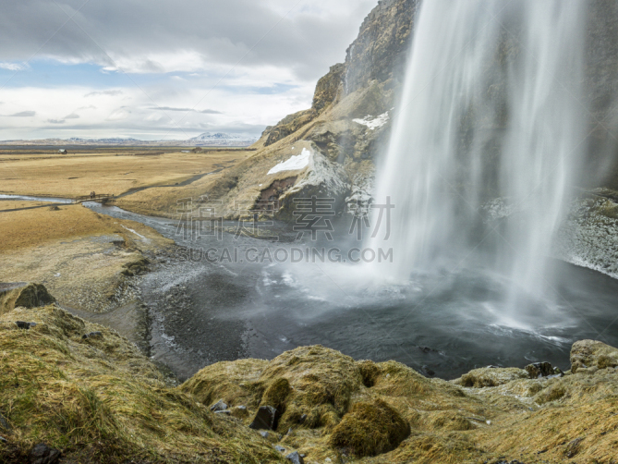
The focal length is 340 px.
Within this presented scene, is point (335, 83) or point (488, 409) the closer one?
point (488, 409)

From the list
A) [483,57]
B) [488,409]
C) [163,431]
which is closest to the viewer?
[163,431]

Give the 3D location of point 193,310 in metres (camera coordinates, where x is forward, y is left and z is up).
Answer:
(16.65, 5.91, -3.97)

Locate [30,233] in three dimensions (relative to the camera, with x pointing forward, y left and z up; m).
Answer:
(24.72, 21.86, -0.10)

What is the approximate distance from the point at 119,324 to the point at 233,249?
490 inches

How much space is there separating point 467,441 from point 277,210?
31.1 meters

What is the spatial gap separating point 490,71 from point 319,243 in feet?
71.7

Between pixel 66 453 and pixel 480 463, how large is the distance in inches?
190

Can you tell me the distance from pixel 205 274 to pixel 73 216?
61.9 feet

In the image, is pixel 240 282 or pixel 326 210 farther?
pixel 326 210

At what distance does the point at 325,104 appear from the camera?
62.6 meters

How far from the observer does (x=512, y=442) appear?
5069 mm

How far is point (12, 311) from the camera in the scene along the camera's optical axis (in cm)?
899

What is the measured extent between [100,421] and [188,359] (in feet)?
34.2

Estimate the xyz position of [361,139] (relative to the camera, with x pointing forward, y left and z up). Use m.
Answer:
(41.57, -6.28, 11.36)

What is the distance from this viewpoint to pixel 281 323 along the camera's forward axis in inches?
634

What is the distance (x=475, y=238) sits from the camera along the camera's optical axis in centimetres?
2860

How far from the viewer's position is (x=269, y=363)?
32.8 ft

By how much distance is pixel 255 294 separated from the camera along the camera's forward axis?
18.9 m

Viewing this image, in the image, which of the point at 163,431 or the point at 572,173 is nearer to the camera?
the point at 163,431

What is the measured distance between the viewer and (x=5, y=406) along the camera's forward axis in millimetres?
3107

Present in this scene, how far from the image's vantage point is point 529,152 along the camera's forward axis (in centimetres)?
2713

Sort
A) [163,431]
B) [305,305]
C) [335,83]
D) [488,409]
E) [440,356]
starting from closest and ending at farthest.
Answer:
[163,431]
[488,409]
[440,356]
[305,305]
[335,83]
